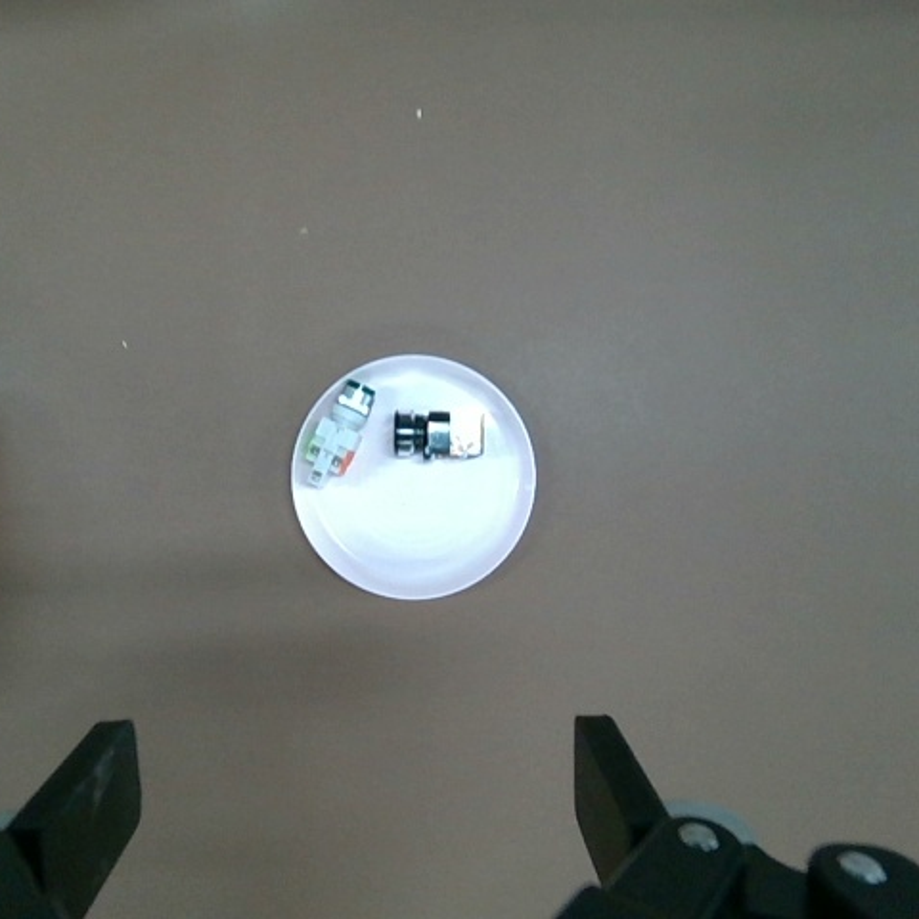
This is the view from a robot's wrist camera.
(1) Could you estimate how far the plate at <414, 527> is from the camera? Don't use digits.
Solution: Fifty-eight centimetres.
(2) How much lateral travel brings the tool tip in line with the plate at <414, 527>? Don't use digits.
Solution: Right: two centimetres.
